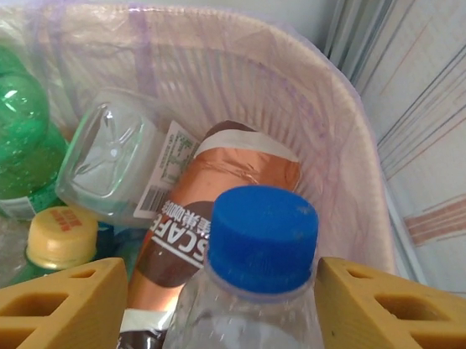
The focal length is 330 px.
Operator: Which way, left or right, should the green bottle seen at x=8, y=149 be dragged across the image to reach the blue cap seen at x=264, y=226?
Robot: right
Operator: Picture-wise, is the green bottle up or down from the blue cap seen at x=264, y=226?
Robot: up
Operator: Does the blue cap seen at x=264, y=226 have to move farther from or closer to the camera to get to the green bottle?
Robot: farther
